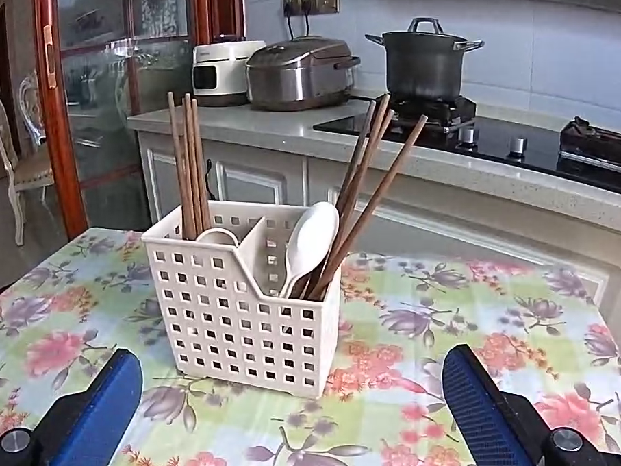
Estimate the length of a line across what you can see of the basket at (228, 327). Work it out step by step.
Real span: about 15.9 cm
Opposite edges: (234, 381), (245, 203)
Span in pixels = sqrt((245 - 234)^2 + (381 - 203)^2) = 178 px
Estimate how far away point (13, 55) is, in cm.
373.1
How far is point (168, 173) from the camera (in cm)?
133.1
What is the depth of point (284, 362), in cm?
33.7
